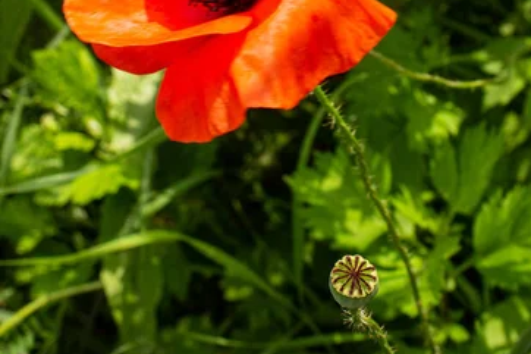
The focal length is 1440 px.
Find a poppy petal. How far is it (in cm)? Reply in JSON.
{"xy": [128, 0], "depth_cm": 34.2}
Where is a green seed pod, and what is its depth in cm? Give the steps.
Position in the image: (354, 281)
Endpoints: (352, 254), (354, 309)
Apparent size = sqrt((354 - 352)^2 + (309 - 254)^2) = 55 px
True size: about 1.1 cm
Distance = focal length * true size / apparent size = 1440 * 1.1 / 55 = 28.8 cm
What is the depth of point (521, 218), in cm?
40.5
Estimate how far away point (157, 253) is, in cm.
48.8
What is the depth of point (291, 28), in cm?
31.2
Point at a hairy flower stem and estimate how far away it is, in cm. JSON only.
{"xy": [390, 231], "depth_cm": 32.7}
